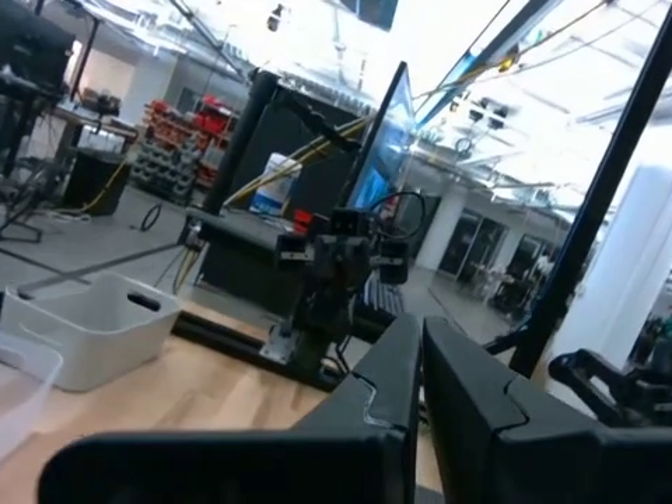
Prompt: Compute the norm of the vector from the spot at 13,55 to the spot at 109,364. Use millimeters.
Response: about 3810 millimeters

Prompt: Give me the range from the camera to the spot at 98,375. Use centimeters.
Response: about 49.8 centimeters

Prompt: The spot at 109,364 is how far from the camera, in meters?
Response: about 0.507 meters

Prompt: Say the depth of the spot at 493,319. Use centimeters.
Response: about 378.3 centimeters

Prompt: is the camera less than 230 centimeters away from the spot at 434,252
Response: no

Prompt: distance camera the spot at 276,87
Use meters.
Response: about 1.157 meters

